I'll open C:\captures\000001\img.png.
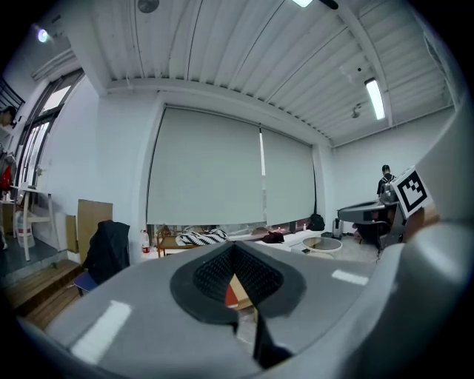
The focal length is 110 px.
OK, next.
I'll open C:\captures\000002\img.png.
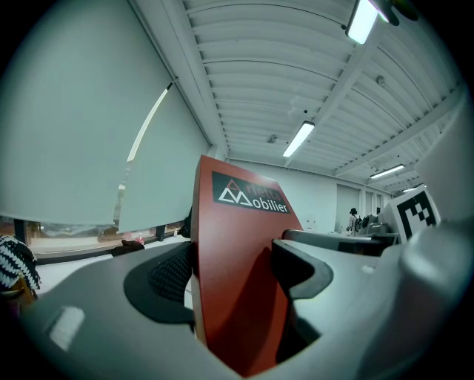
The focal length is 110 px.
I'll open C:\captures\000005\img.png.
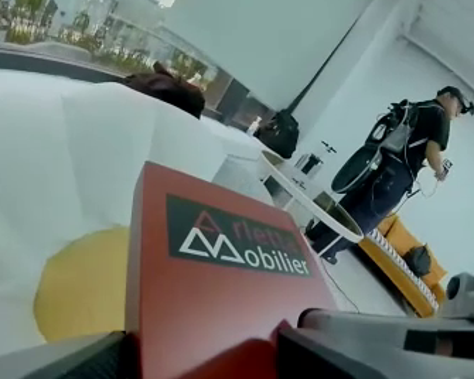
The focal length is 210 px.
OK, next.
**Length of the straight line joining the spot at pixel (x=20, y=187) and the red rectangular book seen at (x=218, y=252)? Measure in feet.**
1.3

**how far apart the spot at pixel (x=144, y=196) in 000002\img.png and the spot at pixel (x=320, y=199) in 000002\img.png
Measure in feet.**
14.3

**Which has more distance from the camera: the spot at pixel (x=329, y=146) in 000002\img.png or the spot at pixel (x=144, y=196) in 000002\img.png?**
spot at pixel (x=329, y=146) in 000002\img.png

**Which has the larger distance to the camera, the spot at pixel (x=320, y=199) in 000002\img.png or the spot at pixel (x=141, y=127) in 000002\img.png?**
spot at pixel (x=320, y=199) in 000002\img.png

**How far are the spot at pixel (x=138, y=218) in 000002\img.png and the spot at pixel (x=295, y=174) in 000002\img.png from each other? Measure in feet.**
13.2

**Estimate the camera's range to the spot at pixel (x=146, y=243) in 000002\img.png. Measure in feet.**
4.0

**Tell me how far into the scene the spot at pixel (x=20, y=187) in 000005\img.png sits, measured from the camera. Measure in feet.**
0.9

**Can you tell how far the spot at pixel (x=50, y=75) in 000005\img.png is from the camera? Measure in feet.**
1.8

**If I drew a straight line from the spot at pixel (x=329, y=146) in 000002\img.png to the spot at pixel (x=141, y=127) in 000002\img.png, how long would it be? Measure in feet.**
11.4

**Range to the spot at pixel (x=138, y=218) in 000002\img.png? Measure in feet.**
3.3

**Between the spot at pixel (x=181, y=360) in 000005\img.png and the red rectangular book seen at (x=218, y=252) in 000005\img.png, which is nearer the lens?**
spot at pixel (x=181, y=360) in 000005\img.png

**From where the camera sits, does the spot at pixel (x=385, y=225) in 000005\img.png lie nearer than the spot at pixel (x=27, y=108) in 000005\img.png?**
No

